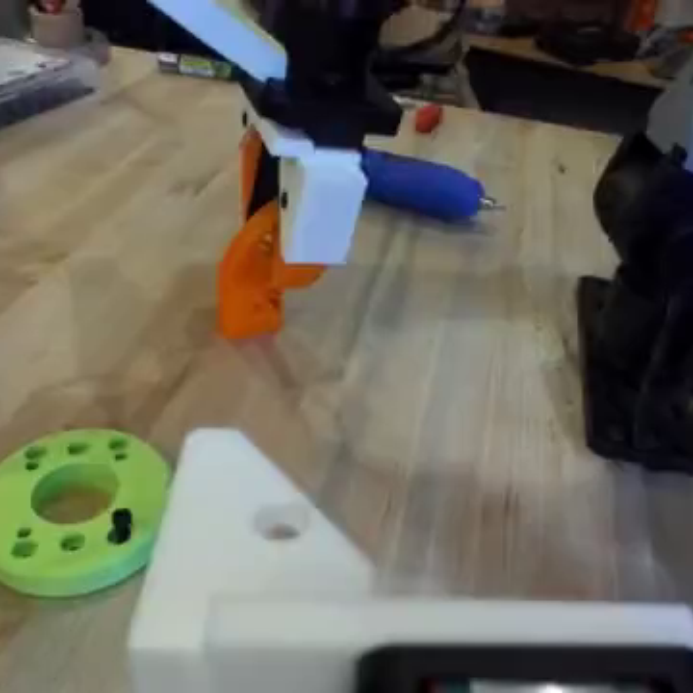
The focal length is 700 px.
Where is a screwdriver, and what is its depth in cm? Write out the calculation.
Pixel: (422, 185)
Opposite edges: (422, 215), (435, 165)
Apparent size = √((435 − 422)² + (215 − 165)²) = 52 px
Actual size ≈ 4.5 cm
Distance from the camera = focal length × actual size ÷ apparent size = 700 × 4.5 ÷ 52 = 60.6 cm
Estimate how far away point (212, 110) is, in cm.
79.2
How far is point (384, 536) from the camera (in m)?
0.351
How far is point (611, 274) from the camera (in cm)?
59.3
